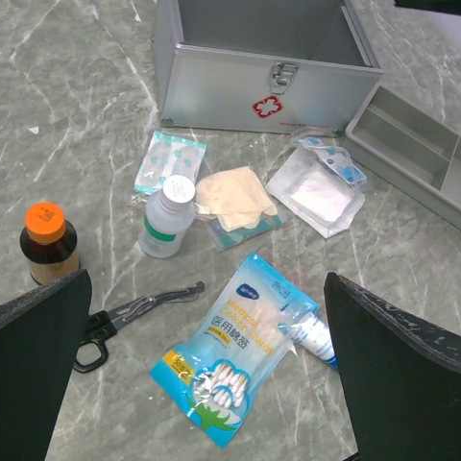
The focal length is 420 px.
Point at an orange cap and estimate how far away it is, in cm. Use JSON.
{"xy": [44, 215], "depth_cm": 31.4}
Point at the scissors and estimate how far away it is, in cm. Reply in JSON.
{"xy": [106, 322], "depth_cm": 38.2}
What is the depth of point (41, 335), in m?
0.110
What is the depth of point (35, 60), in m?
0.510
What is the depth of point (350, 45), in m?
0.528
